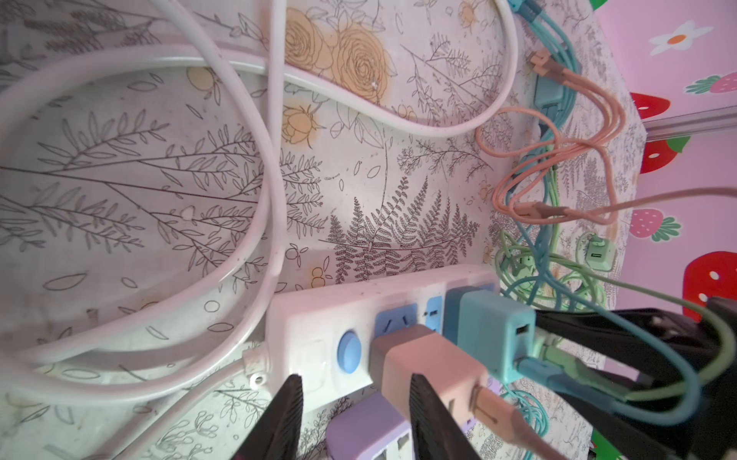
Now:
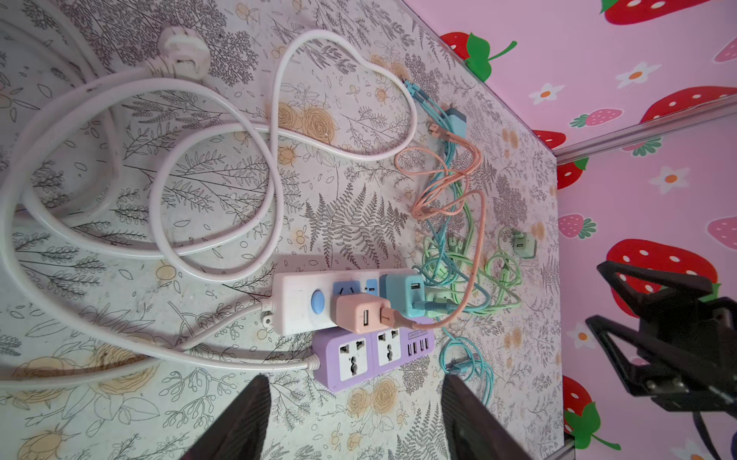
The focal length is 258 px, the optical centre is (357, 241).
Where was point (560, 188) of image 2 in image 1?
[641, 173]
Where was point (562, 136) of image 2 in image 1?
[665, 103]
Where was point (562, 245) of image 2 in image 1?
[629, 247]
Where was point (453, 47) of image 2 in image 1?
out of view
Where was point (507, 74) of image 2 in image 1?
[635, 0]
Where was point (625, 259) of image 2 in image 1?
[713, 276]
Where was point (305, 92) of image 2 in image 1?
out of view
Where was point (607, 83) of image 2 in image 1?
out of view
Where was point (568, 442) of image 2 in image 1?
[590, 459]
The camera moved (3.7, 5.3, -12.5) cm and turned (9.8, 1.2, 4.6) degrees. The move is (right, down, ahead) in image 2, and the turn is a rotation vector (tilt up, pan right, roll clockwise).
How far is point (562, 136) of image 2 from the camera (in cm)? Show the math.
Same point in image 1: (665, 103)
Lens distortion: small, but non-square pixels can throw off triangulation
Estimated depth ~ 71.1 cm
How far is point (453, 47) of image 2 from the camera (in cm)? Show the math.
Same point in image 1: out of view, so can't triangulate
Estimated depth ~ 49.8 cm
